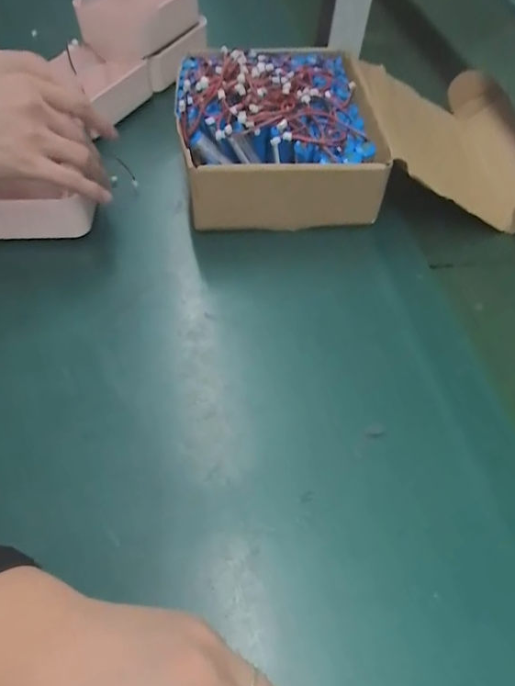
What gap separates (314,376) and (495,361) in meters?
0.157

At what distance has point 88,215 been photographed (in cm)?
48.7

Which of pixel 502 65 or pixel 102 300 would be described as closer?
pixel 102 300

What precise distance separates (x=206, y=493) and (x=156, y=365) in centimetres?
11.6

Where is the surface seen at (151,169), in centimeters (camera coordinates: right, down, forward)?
(-11.5, -18.6, 58.1)

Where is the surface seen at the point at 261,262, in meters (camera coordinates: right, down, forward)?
(0.003, -0.073, 0.487)

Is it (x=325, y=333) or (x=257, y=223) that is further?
(x=257, y=223)

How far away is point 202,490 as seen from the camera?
341 mm

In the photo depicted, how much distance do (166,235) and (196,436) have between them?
0.708 ft

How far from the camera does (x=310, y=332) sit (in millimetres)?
427

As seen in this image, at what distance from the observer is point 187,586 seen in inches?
11.96

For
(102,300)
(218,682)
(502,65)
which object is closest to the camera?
(218,682)

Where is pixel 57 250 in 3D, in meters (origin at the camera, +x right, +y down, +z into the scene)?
(-0.187, -0.085, 0.495)

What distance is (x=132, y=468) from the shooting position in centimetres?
35.1

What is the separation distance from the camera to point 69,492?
342 millimetres

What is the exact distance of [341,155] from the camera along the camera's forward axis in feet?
1.540

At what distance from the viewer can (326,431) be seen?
0.370 metres

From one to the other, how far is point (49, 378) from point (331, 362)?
0.728 feet

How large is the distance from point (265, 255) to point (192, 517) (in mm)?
259

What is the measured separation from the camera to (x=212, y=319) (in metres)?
0.443

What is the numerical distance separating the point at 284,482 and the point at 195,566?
0.079m

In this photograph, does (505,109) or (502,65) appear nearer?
(505,109)

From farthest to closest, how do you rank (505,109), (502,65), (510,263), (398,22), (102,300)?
(502,65), (398,22), (505,109), (510,263), (102,300)
